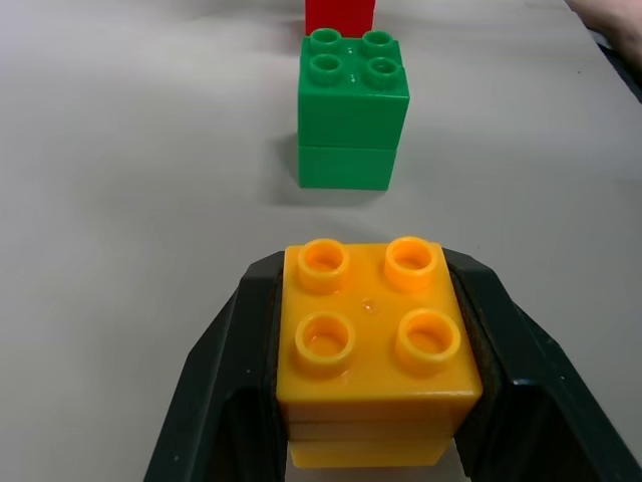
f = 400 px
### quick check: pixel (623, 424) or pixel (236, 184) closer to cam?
Pixel (623, 424).

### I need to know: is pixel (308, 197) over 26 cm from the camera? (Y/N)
N.

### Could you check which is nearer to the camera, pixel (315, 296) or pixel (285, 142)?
Pixel (315, 296).

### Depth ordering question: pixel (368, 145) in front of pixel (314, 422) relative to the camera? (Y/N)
N.

